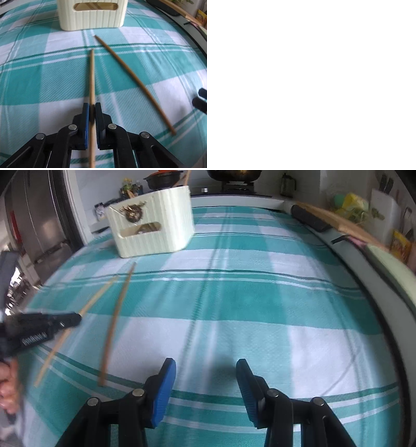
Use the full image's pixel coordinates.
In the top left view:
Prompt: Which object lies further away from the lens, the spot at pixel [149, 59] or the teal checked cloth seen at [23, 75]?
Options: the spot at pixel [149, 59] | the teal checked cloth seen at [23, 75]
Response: the spot at pixel [149, 59]

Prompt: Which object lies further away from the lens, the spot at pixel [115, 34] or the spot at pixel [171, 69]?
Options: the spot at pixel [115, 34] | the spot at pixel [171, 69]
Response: the spot at pixel [115, 34]

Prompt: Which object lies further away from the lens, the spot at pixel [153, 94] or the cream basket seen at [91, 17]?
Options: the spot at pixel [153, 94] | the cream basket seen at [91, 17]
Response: the cream basket seen at [91, 17]

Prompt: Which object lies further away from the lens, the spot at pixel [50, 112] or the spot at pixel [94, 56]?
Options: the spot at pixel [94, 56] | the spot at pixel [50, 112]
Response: the spot at pixel [94, 56]

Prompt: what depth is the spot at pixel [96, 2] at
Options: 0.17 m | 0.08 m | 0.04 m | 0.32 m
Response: 0.17 m

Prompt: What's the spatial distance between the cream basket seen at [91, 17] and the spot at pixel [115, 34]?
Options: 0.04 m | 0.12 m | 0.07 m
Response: 0.07 m

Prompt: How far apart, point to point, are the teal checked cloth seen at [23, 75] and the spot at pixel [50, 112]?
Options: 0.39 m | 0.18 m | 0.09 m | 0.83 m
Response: 0.09 m

